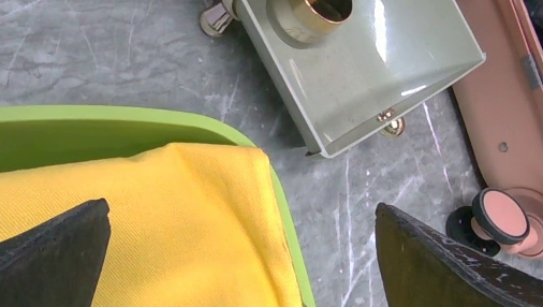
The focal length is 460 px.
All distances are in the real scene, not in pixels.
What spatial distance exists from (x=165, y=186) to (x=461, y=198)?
33.9 cm

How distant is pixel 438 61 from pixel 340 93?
0.307ft

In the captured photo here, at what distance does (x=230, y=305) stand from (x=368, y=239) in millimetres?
194

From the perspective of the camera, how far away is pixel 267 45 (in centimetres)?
30.4

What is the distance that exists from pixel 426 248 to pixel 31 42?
31.1 centimetres

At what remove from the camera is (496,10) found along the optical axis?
16.89 inches

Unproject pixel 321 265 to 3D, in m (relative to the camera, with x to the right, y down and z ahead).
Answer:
(0.040, 0.091, 0.377)

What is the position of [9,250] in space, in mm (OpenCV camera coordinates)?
(-57, 21, 98)

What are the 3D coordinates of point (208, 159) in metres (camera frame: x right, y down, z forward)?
(-0.036, 0.003, 0.262)

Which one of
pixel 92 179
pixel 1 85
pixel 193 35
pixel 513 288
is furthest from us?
pixel 193 35

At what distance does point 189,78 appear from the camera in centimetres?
36.9

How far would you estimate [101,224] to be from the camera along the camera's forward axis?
0.141 metres

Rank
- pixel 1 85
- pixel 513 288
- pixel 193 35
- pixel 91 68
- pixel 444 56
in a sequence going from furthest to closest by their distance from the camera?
pixel 444 56
pixel 193 35
pixel 91 68
pixel 1 85
pixel 513 288

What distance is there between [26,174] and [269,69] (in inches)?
6.52

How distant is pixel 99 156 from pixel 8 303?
18.4cm

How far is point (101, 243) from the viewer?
5.57 inches

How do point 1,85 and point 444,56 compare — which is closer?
point 1,85

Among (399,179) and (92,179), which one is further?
(399,179)

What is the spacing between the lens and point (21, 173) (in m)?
0.218

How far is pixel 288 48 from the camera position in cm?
40.2

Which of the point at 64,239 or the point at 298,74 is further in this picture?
the point at 298,74

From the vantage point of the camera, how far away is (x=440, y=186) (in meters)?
0.466

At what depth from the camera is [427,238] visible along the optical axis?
11.0 centimetres
